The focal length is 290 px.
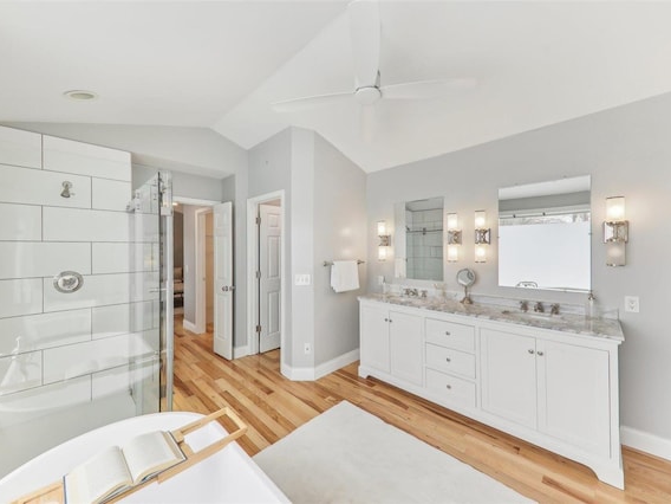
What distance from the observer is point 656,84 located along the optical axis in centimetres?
193

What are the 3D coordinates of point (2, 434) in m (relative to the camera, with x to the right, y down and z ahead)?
(-2.17, 1.19, 1.89)

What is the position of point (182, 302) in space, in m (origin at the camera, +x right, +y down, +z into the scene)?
(-3.22, 1.06, 6.12)

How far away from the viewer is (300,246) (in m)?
3.18

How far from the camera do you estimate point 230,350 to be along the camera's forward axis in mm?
3668

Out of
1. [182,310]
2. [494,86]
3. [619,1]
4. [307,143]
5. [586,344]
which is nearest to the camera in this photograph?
[619,1]

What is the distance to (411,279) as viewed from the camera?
3.42 m

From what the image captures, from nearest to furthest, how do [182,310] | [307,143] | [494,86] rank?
[494,86] < [307,143] < [182,310]

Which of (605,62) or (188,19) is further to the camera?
(605,62)

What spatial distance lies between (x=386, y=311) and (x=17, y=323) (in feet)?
9.61

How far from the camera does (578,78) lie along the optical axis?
2.01 m

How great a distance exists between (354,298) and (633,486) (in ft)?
8.43

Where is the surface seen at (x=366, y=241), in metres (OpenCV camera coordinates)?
(0.41, -0.13, 3.84)

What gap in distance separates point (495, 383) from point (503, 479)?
24.4 inches

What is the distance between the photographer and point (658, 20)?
62.5 inches

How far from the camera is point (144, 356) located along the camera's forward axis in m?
2.42

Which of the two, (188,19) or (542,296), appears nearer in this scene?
(188,19)

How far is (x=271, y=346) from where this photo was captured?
3990 millimetres

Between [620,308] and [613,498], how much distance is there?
1200mm

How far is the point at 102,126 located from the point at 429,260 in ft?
11.4

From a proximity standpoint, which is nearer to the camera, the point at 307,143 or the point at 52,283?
the point at 52,283

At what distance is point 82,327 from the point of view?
90.3 inches

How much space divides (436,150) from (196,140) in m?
2.66
